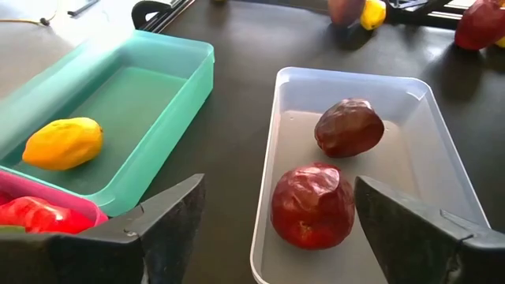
Q: A gripper heading camera-right to come level with the yellow lemon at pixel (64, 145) halts here. Which error is this, overshot or stopped short?
A: overshot
Q: Suppose the photo fades out column by column, beginning on the right. Is the teal basket at pixel (132, 80) gone before the middle of the picture?
A: no
Q: Would light from a torch held at the yellow lemon have to travel right or left across the picture to reach the dark red apple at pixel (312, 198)?
A: right
Q: A mislabeled point sits on the red pepper at pixel (28, 212) although it was supposed to mark the dark red apple. Is the mistake an offset to the right or left?
A: left
Q: Which of the gripper's sides, left or right, faces away from the red pepper at pixel (28, 212) from the wrist camera's view?
A: right
